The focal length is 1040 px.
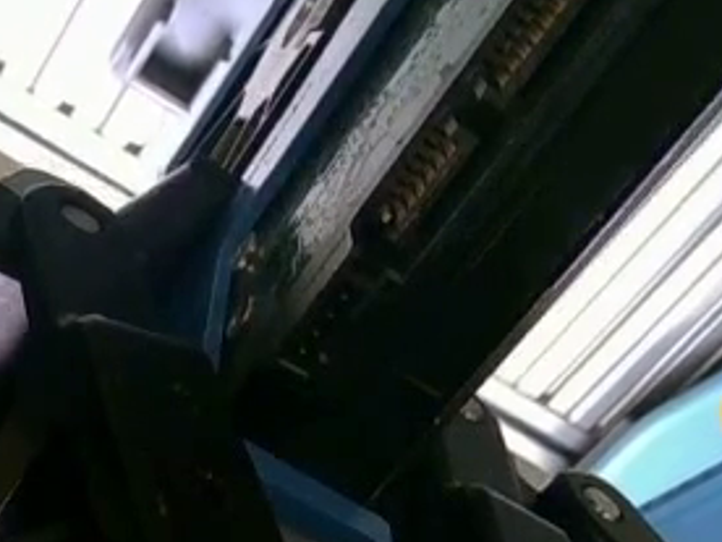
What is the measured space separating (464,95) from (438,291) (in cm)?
2.2

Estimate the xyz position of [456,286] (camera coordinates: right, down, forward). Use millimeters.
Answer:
(10, 2, 118)

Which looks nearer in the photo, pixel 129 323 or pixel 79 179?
pixel 129 323

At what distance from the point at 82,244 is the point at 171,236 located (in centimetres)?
2.5

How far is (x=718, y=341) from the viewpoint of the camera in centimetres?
60.9

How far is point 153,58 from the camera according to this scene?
1.647ft

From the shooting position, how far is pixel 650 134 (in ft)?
0.369

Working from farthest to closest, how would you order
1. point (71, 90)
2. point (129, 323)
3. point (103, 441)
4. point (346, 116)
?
point (71, 90), point (346, 116), point (129, 323), point (103, 441)

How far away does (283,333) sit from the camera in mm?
119

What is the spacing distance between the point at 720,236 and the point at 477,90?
49.9 centimetres

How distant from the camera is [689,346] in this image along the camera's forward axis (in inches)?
24.00

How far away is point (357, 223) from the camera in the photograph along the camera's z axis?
11.6cm

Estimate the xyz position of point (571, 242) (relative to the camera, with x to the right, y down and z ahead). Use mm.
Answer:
(23, -3, 117)

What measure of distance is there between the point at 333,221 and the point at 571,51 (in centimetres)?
3.2

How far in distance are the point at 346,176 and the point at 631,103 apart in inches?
1.27

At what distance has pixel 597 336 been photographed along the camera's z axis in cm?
60.3

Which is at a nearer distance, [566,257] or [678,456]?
[566,257]

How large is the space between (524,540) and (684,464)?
52.9 centimetres

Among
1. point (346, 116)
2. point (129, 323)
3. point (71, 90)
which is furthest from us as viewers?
point (71, 90)

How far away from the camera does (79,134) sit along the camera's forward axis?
52.9 cm

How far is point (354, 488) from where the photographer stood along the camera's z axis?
0.410 ft

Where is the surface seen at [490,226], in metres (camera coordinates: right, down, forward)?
(0.014, -0.005, 0.116)

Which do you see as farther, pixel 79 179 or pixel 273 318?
pixel 79 179
